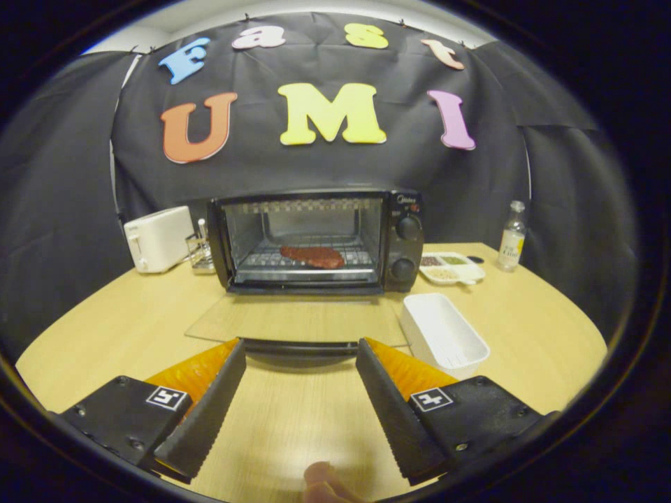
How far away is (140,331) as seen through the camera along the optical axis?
9.34 inches

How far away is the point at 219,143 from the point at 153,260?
1.627ft

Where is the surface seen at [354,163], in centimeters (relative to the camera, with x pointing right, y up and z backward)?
(6.9, 33.2, -68.8)

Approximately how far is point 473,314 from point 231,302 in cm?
42.3

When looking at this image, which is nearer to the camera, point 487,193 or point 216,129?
point 216,129

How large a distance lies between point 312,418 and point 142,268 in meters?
0.582

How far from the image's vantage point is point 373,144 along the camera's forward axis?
0.674 meters

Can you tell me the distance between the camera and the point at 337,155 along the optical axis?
2.223 feet

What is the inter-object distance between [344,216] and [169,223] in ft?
1.559

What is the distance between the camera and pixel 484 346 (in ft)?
0.594

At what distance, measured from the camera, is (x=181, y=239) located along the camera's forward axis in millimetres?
545

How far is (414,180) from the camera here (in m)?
0.715

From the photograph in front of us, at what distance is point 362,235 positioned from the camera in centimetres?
52.6

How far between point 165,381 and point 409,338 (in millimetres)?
270

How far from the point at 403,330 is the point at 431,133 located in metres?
0.775

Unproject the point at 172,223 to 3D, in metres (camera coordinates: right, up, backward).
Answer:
(-0.446, 0.094, -0.499)

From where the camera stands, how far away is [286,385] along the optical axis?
0.197m

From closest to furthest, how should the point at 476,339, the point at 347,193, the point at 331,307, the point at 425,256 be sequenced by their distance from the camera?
the point at 476,339 → the point at 347,193 → the point at 331,307 → the point at 425,256

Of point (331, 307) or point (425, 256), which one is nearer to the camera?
point (331, 307)

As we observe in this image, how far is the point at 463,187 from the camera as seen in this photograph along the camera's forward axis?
0.737 metres

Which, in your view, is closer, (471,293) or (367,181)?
(471,293)

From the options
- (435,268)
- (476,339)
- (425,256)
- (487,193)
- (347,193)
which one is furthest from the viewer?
(487,193)

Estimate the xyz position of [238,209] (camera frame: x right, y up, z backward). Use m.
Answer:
(-0.156, 0.081, -0.338)
